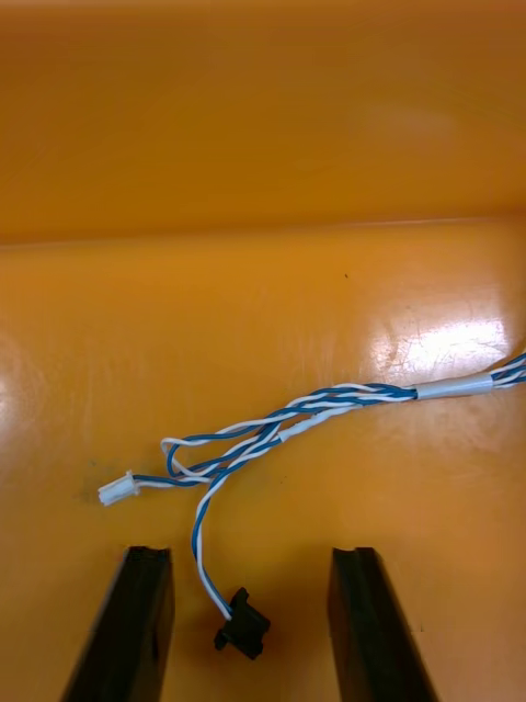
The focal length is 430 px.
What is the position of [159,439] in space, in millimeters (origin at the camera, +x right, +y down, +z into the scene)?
(-24, 23, 112)

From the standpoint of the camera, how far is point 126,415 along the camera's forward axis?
0.371ft

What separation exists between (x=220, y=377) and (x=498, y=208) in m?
0.091

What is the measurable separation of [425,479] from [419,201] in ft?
0.242

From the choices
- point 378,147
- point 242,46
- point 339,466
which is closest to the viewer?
point 242,46

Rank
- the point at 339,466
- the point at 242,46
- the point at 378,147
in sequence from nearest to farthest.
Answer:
the point at 242,46
the point at 378,147
the point at 339,466

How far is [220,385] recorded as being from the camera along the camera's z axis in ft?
0.377

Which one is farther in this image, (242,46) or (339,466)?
(339,466)

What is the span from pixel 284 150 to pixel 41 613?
12.3 cm

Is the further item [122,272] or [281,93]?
[122,272]

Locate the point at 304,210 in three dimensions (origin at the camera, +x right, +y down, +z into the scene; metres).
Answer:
(0.013, -0.037, 0.115)

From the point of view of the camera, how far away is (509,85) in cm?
7.7

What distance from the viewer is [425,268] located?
12.2 cm

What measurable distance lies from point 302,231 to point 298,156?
0.030 metres

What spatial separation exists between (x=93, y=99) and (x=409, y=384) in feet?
0.319

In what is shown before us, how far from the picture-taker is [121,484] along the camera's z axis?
10.1 centimetres

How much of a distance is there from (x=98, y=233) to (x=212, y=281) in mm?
33

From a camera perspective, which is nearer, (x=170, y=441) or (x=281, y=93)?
(x=281, y=93)

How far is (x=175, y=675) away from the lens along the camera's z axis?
0.104m

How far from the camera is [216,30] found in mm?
63

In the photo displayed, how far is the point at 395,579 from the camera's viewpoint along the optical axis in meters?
0.109

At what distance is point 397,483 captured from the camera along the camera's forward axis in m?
0.113

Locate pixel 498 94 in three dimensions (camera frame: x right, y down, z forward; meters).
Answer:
(0.045, -0.047, 0.079)
